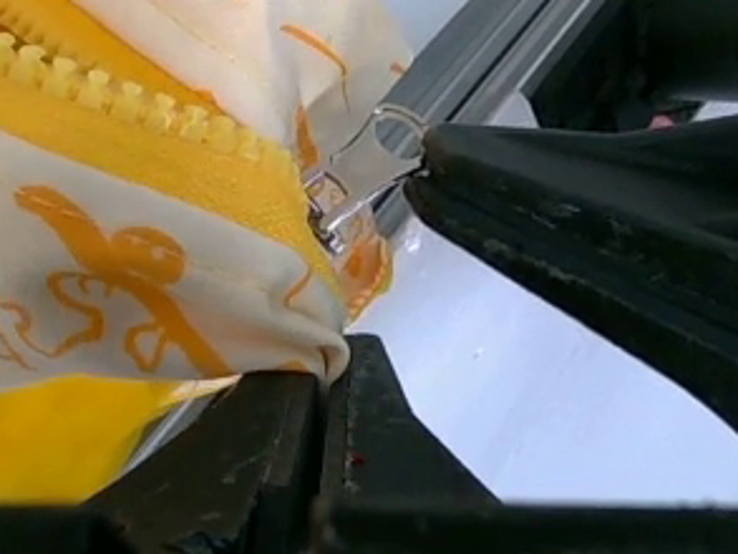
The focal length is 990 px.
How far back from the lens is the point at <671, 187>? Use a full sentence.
The camera is separated from the point at <671, 187> by 13 centimetres.
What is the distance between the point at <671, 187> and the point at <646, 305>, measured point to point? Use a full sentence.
A straight line from the point at <671, 187> to the point at <646, 305> would be 2 centimetres long.
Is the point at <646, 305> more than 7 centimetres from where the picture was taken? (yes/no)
Yes
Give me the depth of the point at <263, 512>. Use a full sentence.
The z-distance from the camera to the point at <263, 512> is 8 centimetres.
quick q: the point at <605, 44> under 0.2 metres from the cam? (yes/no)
No
